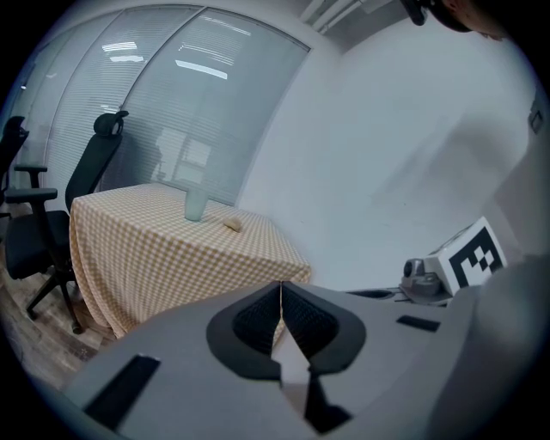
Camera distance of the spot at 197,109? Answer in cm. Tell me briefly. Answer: From the viewpoint of this photo, the spot at 197,109 is 60.7 centimeters away.
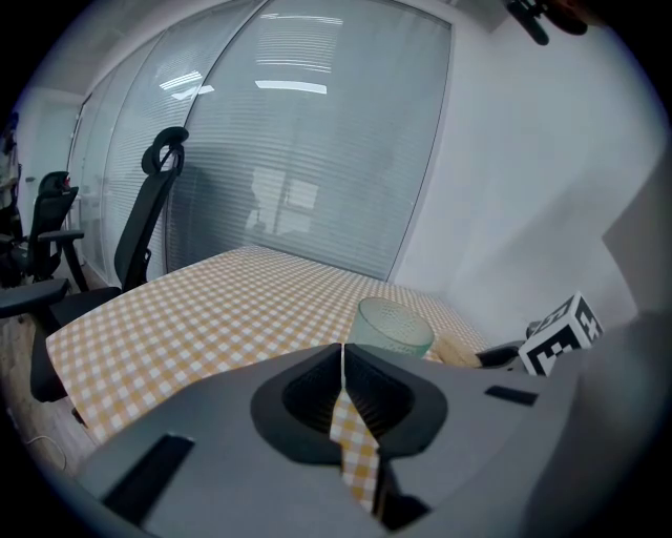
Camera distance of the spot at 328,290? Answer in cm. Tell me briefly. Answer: From the viewpoint of this photo, the spot at 328,290 is 38.4 centimeters away.
